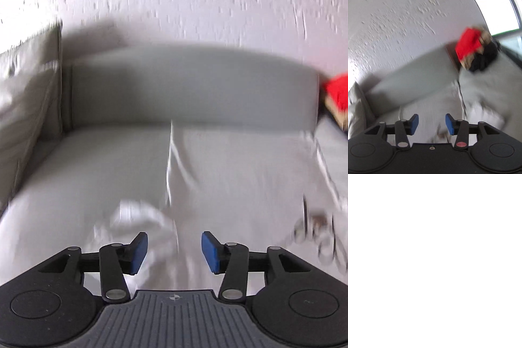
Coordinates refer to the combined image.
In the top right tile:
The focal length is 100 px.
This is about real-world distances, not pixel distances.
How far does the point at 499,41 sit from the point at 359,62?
1.365m

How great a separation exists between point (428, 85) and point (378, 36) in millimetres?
606

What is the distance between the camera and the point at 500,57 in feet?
1.454

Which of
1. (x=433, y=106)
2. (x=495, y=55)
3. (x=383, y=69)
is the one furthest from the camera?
(x=383, y=69)

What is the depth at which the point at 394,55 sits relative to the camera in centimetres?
77.4

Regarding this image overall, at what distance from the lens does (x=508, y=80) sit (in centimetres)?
31.3

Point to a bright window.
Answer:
[501, 16]

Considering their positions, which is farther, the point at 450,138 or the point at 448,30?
the point at 448,30

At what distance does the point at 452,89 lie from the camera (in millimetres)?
613

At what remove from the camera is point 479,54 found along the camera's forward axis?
44.8cm

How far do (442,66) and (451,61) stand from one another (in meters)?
0.065

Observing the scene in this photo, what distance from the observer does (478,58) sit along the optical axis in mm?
457

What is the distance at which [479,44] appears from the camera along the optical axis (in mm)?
433

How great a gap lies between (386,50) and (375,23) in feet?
0.895

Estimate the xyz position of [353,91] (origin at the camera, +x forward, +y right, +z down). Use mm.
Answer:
(815, -879, 29)

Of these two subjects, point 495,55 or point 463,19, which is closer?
point 495,55

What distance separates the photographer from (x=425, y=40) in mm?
701

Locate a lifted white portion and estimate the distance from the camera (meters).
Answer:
[484, 116], 0.306 meters

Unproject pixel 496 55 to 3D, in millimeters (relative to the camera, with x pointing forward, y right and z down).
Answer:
(438, 323, -168)
